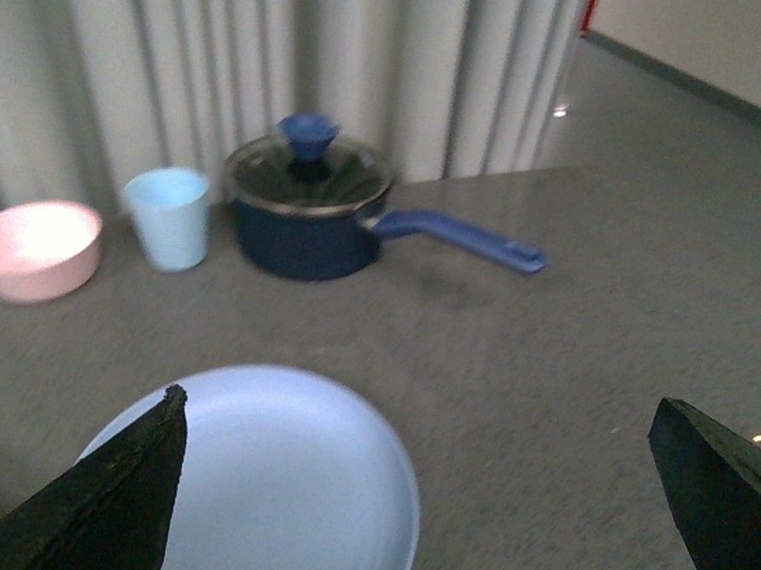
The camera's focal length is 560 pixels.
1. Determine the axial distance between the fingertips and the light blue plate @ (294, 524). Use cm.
15.9 cm.
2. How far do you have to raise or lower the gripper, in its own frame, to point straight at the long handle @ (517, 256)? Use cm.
Down by 13.8 cm.
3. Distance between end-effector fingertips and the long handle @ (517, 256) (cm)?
37.9 cm.
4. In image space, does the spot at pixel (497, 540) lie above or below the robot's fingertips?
Below.
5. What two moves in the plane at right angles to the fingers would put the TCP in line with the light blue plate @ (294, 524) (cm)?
Left by 5.6 cm; down by 24.2 cm.
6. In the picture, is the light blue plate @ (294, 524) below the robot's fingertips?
Yes.
